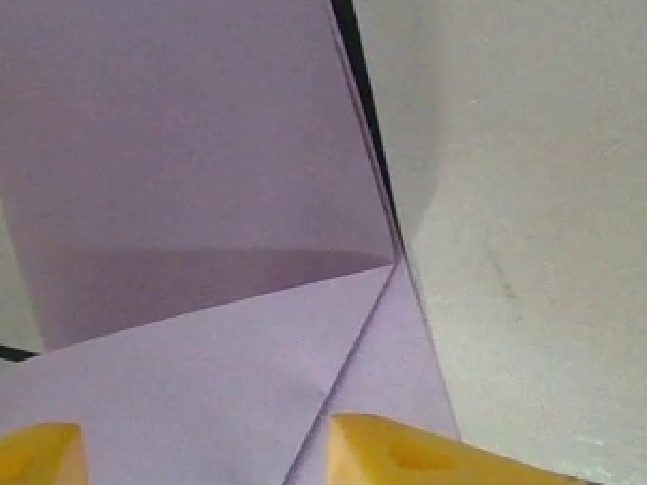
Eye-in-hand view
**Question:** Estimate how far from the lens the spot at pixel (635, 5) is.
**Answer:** I'd say 8.8 centimetres.

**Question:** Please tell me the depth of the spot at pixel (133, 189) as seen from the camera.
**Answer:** Approximately 15.4 centimetres.

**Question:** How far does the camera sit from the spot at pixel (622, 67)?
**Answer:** That's 9.1 centimetres.

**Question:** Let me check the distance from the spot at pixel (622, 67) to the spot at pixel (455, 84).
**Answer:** Roughly 2.0 centimetres.

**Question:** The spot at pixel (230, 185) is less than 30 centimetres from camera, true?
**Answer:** yep

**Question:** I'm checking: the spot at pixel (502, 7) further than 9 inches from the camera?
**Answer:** nope

